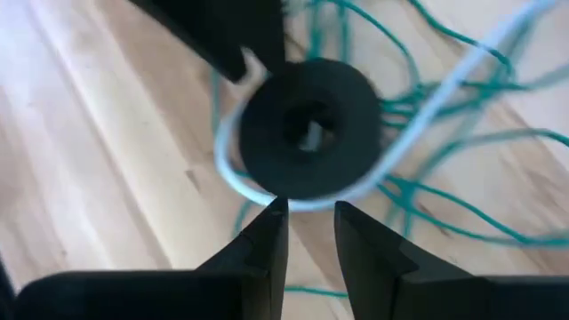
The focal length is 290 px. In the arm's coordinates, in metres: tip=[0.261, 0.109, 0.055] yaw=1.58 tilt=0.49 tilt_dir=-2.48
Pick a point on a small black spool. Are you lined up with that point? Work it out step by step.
Small black spool: at (321, 92)
Where the gripper would land: (321, 205)
Error right in the image ≈ -0.001 m
Error up in the image ≈ 0.050 m
Image right, in the arm's axes = (cos(yaw), sin(yaw)) = (cos(1.58), sin(1.58)) = (-0.009, 1.000)
Image up, in the arm's axes = (-sin(yaw), cos(yaw)) = (-1.000, -0.009)
Move = error right * image right + error up * image up = -0.001 * (-0.009, 1.000) + 0.050 * (-1.000, -0.009) = (-0.050, -0.001) m
Goal = tip + move = (0.261, 0.109) + (-0.050, -0.001) = (0.211, 0.108) m
Distance to move = sqrt((-0.050)^2 + (-0.001)^2) = 0.050 m
Lined up (within 0.02 m)? 0.050 >= 0.02, so no
